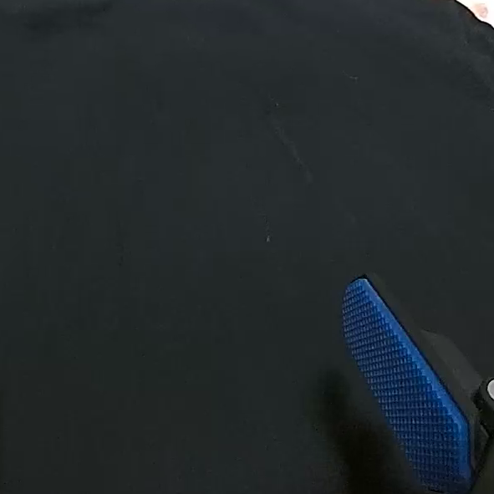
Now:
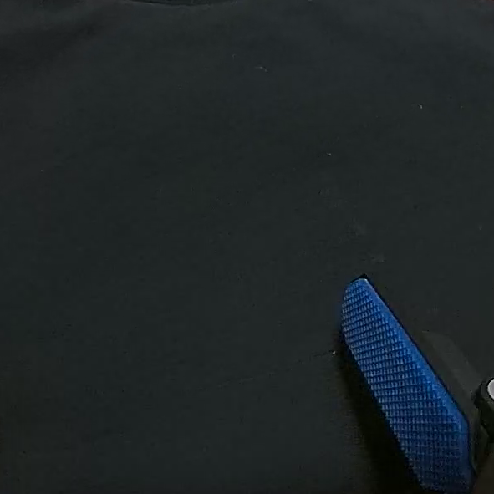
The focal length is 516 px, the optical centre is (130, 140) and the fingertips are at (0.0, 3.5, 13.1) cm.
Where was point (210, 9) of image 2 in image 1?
out of view
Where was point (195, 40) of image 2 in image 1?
[184, 25]
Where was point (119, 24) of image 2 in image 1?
[126, 9]
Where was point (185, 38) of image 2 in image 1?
[176, 22]
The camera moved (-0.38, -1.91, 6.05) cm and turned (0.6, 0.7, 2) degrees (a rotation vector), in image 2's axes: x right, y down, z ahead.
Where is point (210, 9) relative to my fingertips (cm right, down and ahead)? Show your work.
Match in image 1: out of view, so can't triangulate
Estimated depth ≈ 18.8 cm
Right of the camera ≈ 3.0 cm
Down from the camera ≈ -4.9 cm
From the fingertips = (right, down, depth) − fingertips = (3.0, -4.9, 18.8) − (0.0, 3.5, 13.1) = (3.0, -8.4, 5.7) cm
Between the fingers? no
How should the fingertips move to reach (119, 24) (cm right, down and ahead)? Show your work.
Match in image 1: (126, 9)
Lens distortion: too large to triangulate
Estimated depth ≈ 17.8 cm
Right of the camera = (x − centre x) × depth ÷ focal length = (119 − 130) × 17.8 ÷ 516 = -0.4 cm
Down from the camera = (y − centre y) × depth ÷ focal length = (24 − 140) × 17.8 ÷ 516 = -4.0 cm
From the fingertips = (right, down, depth) − fingertips = (-0.4, -4.0, 17.8) − (0.0, 3.5, 13.1) = (-0.4, -7.5, 4.7) cm
Between the fingers? no
